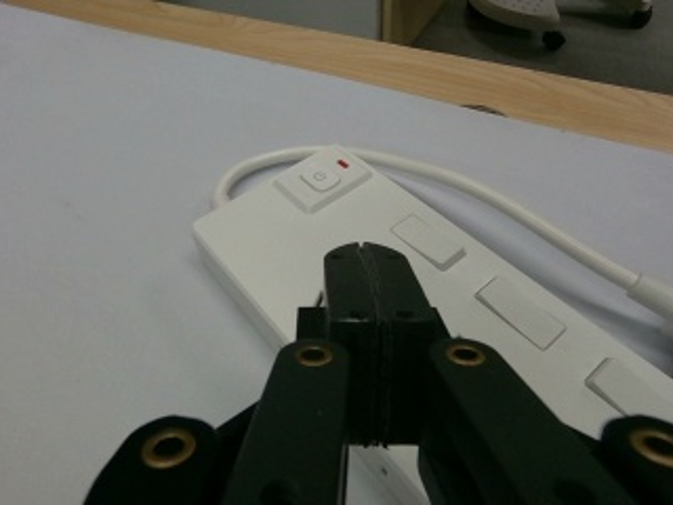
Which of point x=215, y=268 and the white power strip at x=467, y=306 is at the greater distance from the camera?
Point x=215, y=268.

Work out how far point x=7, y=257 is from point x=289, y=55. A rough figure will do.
27 centimeters.

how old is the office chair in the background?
can't tell from the photo

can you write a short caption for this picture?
black gripper over a white power strip

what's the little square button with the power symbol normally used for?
switching something on or off

